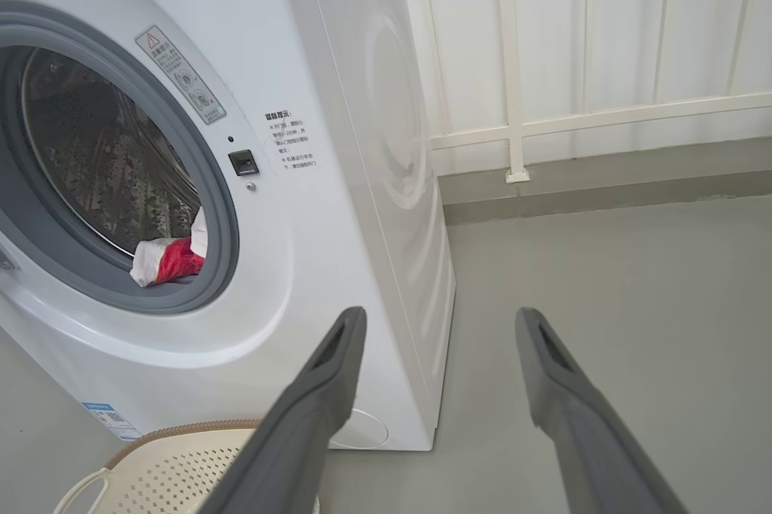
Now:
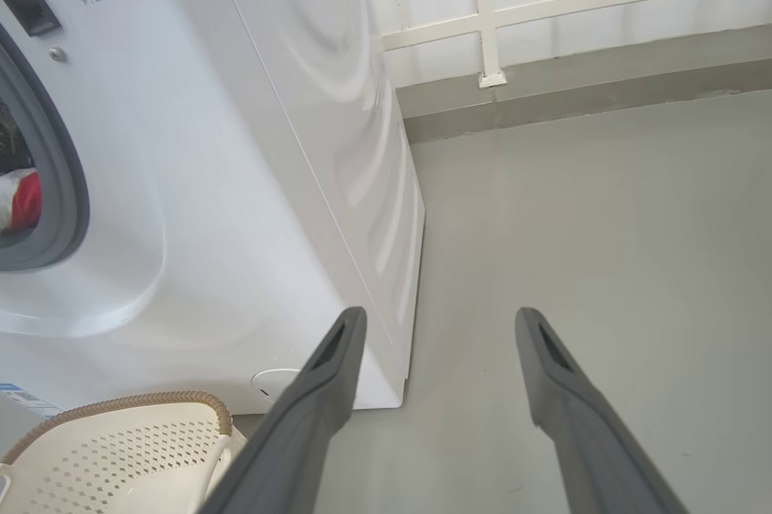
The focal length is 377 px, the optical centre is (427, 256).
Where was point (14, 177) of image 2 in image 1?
[161, 245]
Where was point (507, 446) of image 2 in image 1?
[519, 493]
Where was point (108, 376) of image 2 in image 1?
[196, 403]
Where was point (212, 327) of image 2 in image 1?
[296, 368]
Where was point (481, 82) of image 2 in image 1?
[508, 178]
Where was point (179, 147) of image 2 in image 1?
[316, 244]
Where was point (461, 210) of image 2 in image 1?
[487, 287]
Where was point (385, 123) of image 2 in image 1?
[432, 214]
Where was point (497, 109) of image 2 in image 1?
[521, 201]
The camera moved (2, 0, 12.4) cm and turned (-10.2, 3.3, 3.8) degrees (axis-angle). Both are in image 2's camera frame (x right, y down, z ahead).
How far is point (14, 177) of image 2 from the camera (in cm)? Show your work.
In image 1: (161, 245)
Lens distortion: too large to triangulate
Depth by eye ≈ 35.9 cm
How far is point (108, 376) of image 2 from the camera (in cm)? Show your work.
In image 1: (196, 403)
Lens distortion: too large to triangulate
Depth by eye ≈ 44.0 cm
